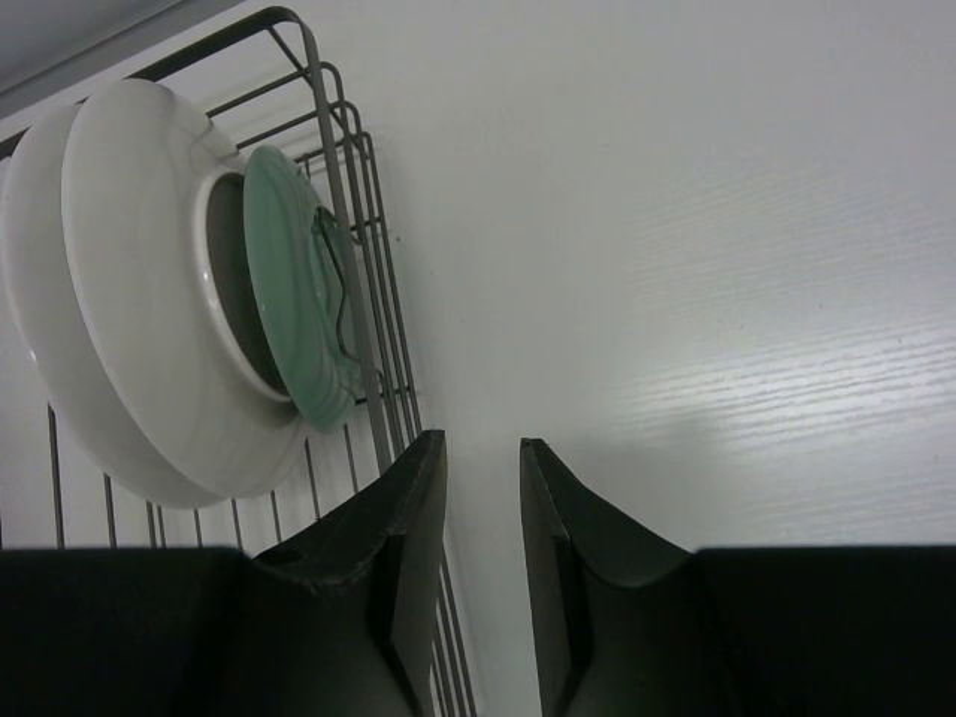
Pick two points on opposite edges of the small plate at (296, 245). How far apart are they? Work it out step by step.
Physical size ≈ 13.7 cm
Edges: (288, 160), (318, 429)
Size in the image = √((318 − 288)² + (429 − 160)²) = 271 px
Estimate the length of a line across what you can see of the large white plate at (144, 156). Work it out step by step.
Physical size ≈ 17.9 cm
Edges: (125, 81), (219, 493)
Size in the image = √((219 − 125)² + (493 − 81)²) = 423 px
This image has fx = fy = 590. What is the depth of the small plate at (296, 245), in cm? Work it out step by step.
Depth = focal length × physical size ÷ size in the image = 590 × 13.7 ÷ 271 = 29.8 cm
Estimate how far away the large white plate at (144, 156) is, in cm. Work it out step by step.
Depth = focal length × physical size ÷ size in the image = 590 × 17.9 ÷ 423 = 25.0 cm
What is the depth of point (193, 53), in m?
0.306
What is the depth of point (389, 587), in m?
0.074
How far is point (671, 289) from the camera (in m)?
0.325
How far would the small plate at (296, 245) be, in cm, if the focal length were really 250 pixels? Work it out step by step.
Depth = focal length × physical size ÷ size in the image = 250 × 13.7 ÷ 271 = 12.6 cm
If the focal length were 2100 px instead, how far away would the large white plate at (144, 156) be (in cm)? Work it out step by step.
Depth = focal length × physical size ÷ size in the image = 2100 × 17.9 ÷ 423 = 88.9 cm
